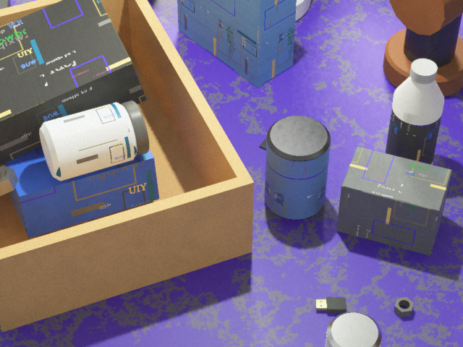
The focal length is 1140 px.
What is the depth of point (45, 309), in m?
1.26
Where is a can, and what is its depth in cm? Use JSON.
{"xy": [296, 167], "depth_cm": 129.8}
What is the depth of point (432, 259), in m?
1.33
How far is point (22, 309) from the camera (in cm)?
124.3
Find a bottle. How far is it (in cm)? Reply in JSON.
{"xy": [416, 114], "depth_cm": 133.4}
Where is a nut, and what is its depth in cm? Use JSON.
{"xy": [404, 303], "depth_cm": 128.0}
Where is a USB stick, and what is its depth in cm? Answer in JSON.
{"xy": [332, 305], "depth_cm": 127.3}
